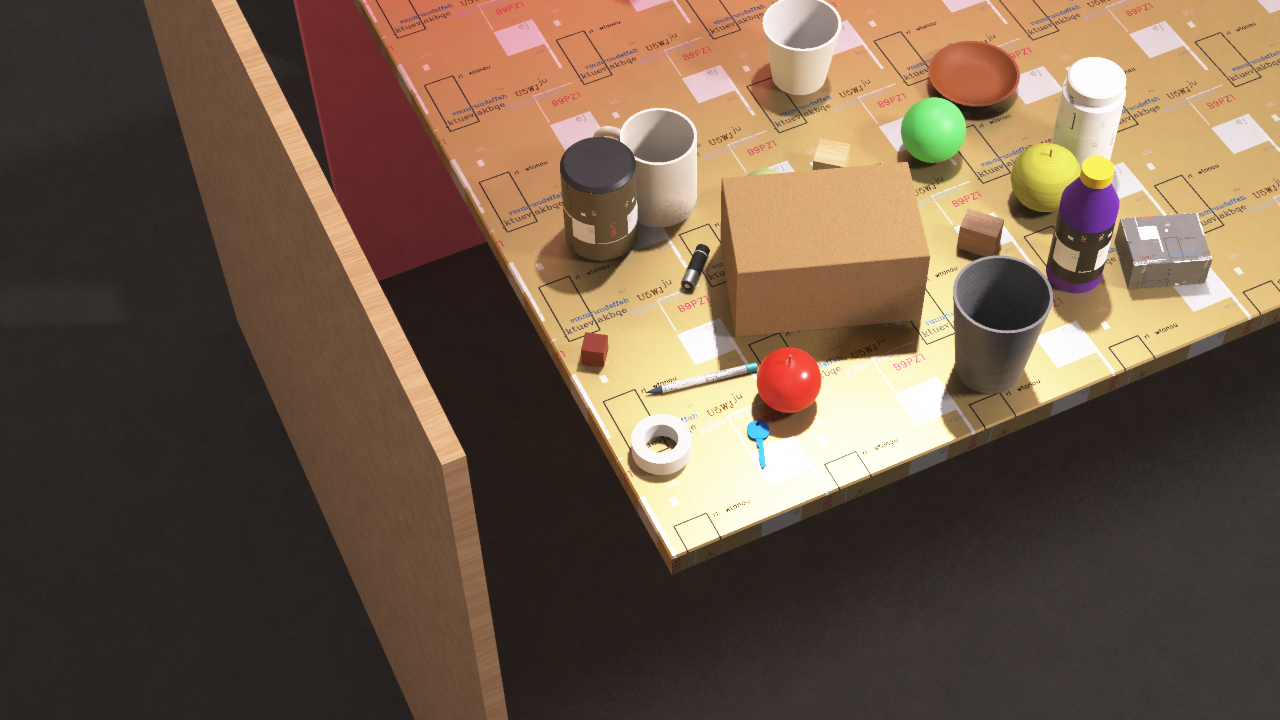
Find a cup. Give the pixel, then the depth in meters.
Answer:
[800, 43], 2.199 meters

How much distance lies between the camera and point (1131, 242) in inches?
78.77

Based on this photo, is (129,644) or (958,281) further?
(129,644)

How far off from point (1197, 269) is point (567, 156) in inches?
24.61

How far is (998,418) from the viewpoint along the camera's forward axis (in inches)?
75.78

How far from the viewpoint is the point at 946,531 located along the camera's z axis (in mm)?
2847

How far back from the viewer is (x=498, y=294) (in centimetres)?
311.6

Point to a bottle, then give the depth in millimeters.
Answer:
[1084,228], 1935 millimeters

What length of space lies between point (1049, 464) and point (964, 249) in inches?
36.87

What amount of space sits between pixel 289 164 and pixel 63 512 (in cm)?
130.2

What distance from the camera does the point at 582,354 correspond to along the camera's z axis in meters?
1.961

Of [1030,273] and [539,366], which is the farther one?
[539,366]

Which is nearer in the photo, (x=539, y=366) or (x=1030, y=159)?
(x=1030, y=159)

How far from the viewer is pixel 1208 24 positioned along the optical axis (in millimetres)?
2232

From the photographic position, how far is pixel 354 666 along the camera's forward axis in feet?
8.989

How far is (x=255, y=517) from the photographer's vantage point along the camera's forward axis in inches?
113.57

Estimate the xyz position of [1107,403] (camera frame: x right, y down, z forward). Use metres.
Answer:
(0.680, 0.063, 2.971)

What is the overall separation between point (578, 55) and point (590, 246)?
29.4cm

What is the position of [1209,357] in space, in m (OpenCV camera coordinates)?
(0.841, -0.004, 3.016)
